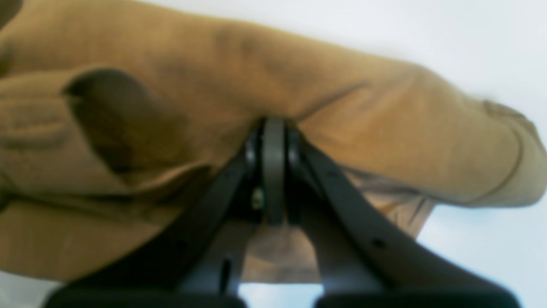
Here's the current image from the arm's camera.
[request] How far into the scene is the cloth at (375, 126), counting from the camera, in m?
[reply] 0.114
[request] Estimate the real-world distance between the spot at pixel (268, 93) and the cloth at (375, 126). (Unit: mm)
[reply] 51
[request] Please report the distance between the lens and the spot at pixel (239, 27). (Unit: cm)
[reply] 10.4
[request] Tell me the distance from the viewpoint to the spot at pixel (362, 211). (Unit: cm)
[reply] 6.5
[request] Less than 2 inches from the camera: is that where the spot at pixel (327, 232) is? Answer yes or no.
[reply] No.
